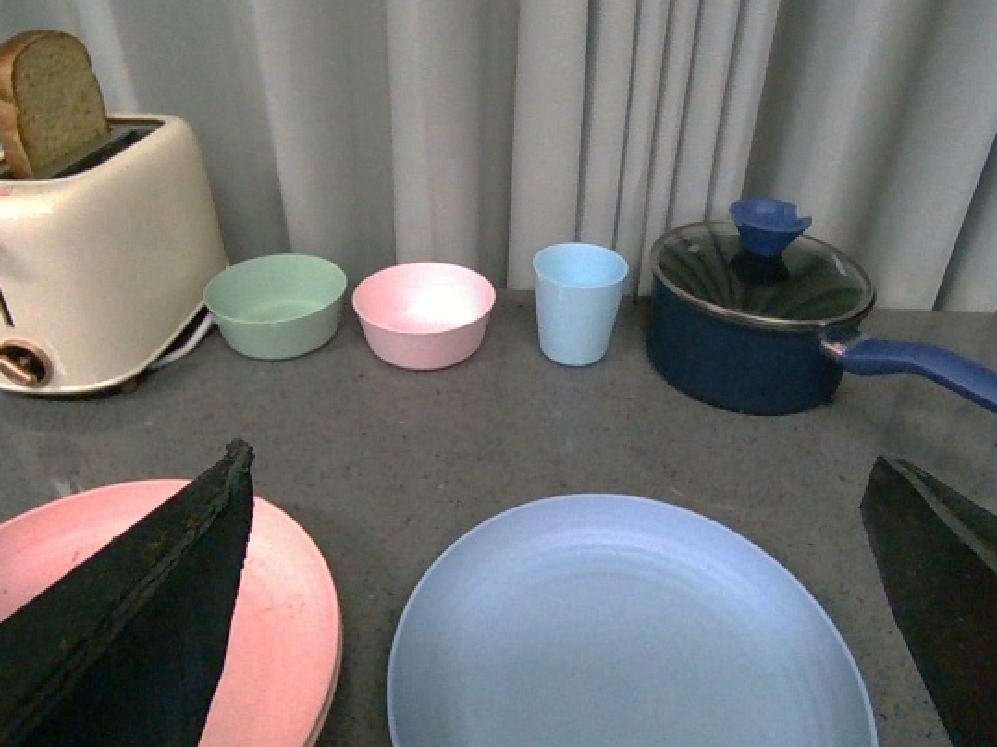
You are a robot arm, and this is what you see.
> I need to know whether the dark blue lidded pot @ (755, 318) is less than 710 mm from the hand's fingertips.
Yes
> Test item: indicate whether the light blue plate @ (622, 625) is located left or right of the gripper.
Right
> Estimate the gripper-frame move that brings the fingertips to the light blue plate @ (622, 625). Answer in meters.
Right: 0.060 m, down: 0.270 m, forward: 0.179 m
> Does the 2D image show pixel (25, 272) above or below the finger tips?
Above
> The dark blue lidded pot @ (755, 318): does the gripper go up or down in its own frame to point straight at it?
Down
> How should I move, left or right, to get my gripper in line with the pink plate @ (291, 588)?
Left
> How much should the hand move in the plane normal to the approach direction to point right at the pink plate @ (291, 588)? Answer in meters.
Left: 0.114 m, down: 0.248 m
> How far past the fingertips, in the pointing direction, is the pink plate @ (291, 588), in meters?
~0.184 m
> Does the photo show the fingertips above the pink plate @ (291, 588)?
Yes
